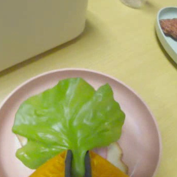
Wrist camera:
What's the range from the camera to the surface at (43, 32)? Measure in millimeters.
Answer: Around 189 mm.
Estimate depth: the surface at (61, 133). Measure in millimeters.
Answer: Around 141 mm.
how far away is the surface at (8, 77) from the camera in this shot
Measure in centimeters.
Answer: Around 21.7 cm.
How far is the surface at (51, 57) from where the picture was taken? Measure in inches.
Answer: Around 9.5 in.
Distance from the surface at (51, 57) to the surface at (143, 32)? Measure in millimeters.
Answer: Around 183 mm.
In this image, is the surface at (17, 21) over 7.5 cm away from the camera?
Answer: Yes.
